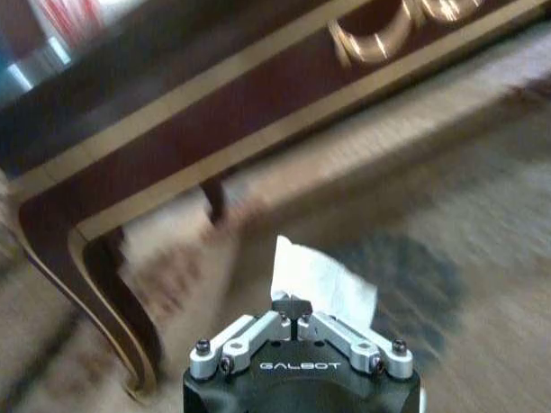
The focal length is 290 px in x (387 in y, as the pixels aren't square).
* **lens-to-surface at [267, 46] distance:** 15.7 in
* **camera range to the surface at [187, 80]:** 16.3 in
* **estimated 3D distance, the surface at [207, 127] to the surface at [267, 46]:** 4.9 in
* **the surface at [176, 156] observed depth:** 18.0 in
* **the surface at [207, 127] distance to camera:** 17.3 in
